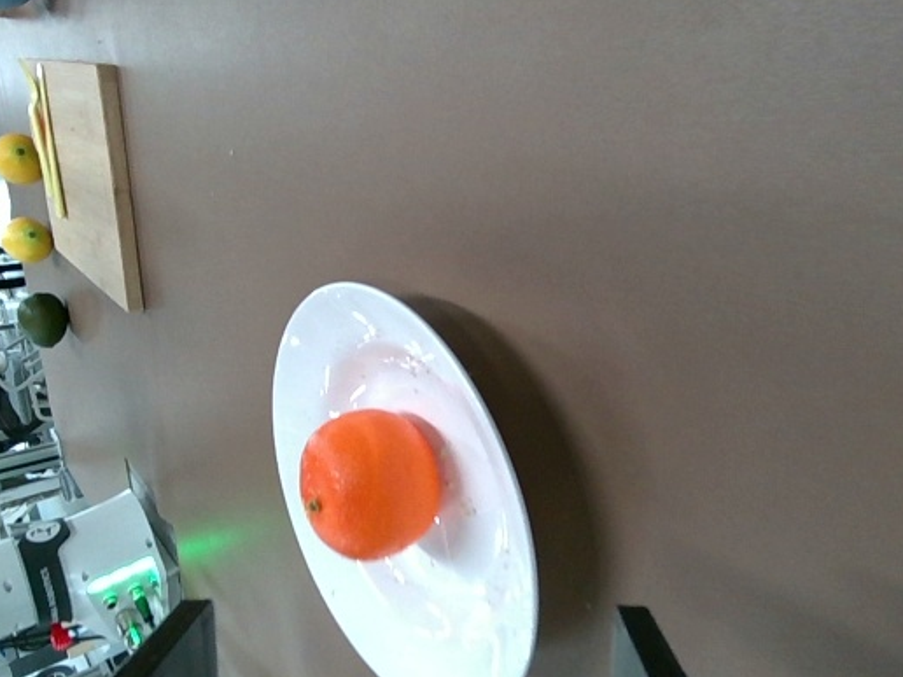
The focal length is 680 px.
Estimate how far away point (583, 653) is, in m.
0.298
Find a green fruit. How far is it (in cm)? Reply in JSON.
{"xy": [42, 314], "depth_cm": 101.2}
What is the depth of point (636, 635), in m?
0.132
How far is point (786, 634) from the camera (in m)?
0.221
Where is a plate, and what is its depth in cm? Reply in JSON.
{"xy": [438, 614], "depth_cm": 36.1}
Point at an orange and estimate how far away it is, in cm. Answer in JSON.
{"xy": [368, 462], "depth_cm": 31.1}
